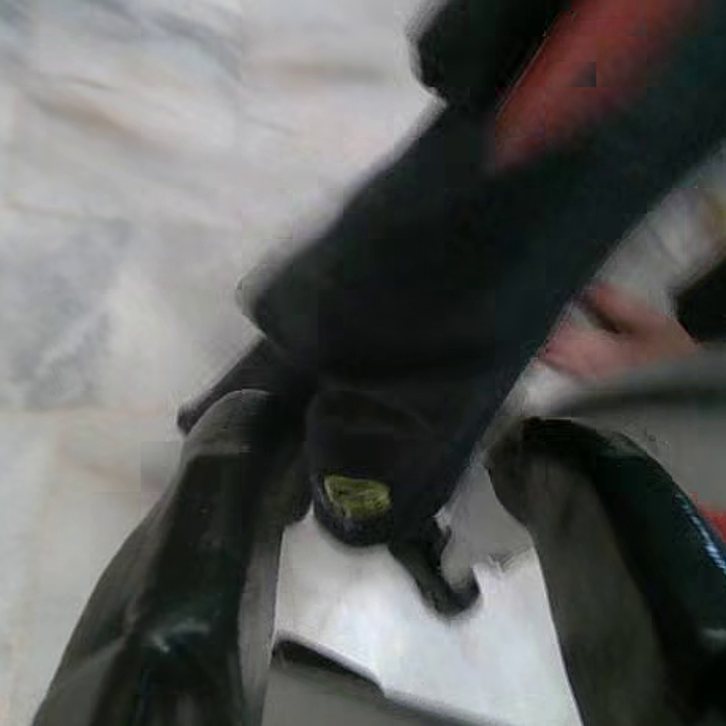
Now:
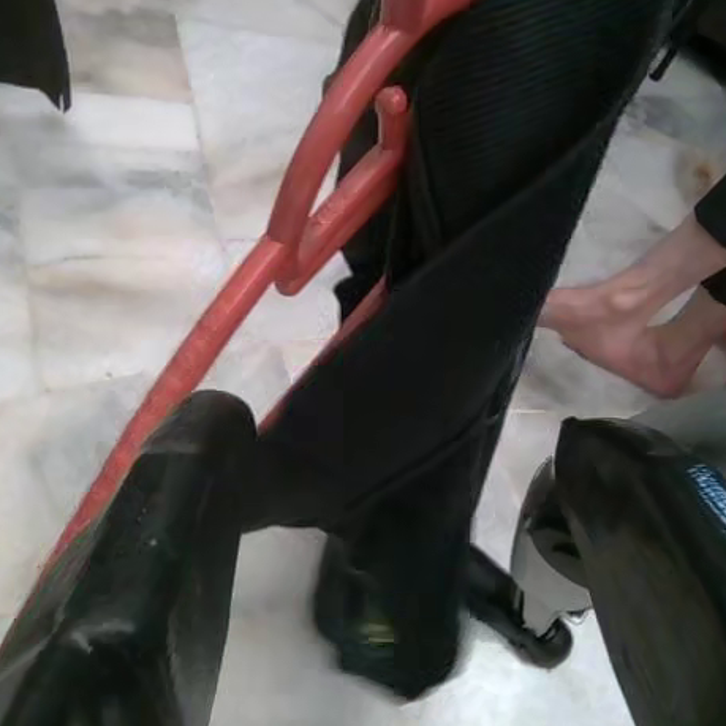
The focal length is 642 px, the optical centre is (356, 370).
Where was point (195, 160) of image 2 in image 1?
[233, 23]
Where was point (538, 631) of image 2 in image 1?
[450, 580]
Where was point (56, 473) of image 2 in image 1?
[4, 293]
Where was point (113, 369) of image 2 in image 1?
[90, 206]
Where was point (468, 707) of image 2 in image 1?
[362, 634]
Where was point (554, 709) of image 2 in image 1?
[441, 656]
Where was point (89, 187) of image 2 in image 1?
[115, 12]
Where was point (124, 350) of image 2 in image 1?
[109, 192]
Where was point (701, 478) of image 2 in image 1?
on the gripper
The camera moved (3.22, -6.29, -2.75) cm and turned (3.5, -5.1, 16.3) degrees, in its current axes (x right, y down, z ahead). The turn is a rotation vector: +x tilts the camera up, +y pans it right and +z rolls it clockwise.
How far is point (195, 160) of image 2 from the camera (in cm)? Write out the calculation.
Same point in image 1: (233, 23)
Lens distortion: small
With the camera's turn undone = (233, 23) rotated by (-3.5, 5.1, -16.3) degrees = (211, 115)
Shift in y = 115 - 160 = -45 px
Pixels from centre = 115 - 370 = -255 px
Depth = (focal length × move down - pixels from centre × move ahead) / shift = (642 × (-6.29) - (-255) × (-2.75)) / (-45) = (-4038.18 - 701.25) / (-45) = -4739.43 / (-45) = 105.3 cm
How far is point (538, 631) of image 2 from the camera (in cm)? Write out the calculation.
Same point in image 1: (450, 580)
Lens distortion: small
With the camera's turn undone = (450, 580) rotated by (-3.5, 5.1, -16.3) degrees = (575, 584)
Shift in y = 584 - 631 = -47 px
Pixels from centre = 584 - 370 = 214 px
Depth = (focal length × move down - pixels from centre × move ahead) / shift = (642 × (-6.29) - 214 × (-2.75)) / (-47) = (-4038.18 - (-588.5)) / (-47) = -3449.68 / (-47) = 73.4 cm
